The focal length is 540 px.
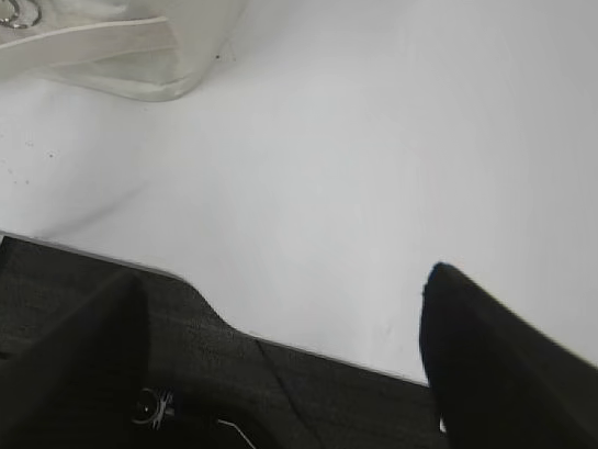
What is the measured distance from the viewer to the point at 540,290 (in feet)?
1.013

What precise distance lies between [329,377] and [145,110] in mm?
798

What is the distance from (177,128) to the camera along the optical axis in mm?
365

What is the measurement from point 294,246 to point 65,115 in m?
0.192

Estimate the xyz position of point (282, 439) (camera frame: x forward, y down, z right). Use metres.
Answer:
(1.031, 0.401, -0.031)

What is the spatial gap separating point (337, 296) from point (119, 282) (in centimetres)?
21.9

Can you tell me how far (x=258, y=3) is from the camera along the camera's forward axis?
0.387m

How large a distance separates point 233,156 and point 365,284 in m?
0.121

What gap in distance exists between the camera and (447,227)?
324 millimetres

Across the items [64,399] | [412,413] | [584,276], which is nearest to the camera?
[64,399]

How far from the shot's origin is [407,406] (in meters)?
1.029

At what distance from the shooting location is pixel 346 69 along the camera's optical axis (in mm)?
364

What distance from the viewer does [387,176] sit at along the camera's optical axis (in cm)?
33.8

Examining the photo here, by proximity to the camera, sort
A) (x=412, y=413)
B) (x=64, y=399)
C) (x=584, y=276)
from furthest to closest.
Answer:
(x=412, y=413) → (x=584, y=276) → (x=64, y=399)

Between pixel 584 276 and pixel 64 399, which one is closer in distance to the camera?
pixel 64 399

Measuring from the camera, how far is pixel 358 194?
336 mm

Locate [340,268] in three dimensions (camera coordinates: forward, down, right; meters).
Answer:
(0.324, 0.026, 0.025)

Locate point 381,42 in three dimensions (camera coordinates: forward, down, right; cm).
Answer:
(36.7, -12.6, 5.7)

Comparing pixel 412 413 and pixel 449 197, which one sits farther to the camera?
pixel 412 413

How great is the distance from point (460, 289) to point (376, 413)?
3.253 feet

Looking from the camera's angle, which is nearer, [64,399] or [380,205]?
[64,399]

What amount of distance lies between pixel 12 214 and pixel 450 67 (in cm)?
30.7

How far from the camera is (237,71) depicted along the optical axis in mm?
373
